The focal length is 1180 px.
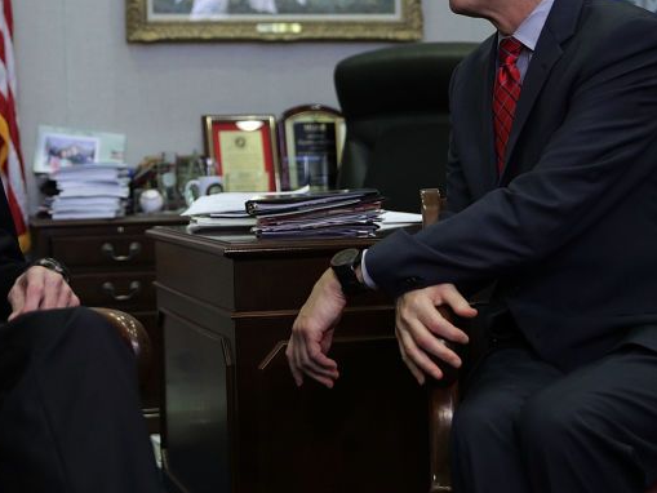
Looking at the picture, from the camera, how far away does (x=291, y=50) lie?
15.6 feet

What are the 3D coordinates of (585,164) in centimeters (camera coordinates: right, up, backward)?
(39, 13, -184)

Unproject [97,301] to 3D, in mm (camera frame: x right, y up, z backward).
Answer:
(-822, -196, -4190)

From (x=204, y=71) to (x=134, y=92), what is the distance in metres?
0.29

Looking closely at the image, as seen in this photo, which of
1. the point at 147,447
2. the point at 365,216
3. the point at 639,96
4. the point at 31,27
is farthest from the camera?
the point at 31,27

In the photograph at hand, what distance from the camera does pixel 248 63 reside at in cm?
470

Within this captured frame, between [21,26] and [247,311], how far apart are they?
102 inches

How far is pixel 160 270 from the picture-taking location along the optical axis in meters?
2.89

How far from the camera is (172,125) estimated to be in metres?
4.63

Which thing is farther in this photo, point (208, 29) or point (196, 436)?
point (208, 29)

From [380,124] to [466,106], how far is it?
1.10 meters

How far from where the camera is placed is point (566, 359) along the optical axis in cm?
191

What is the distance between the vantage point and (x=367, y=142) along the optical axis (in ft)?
10.8

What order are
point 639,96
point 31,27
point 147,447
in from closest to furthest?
point 147,447
point 639,96
point 31,27

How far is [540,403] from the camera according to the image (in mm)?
1708

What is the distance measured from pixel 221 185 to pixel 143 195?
0.32 m

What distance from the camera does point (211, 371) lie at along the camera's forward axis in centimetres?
247

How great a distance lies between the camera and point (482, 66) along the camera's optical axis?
2.16m

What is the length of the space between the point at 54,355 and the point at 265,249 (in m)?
0.73

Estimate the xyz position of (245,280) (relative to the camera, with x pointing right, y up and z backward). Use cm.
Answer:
(-16, -7, -227)

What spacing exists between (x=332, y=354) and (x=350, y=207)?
0.29 meters

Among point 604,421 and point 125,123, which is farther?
point 125,123
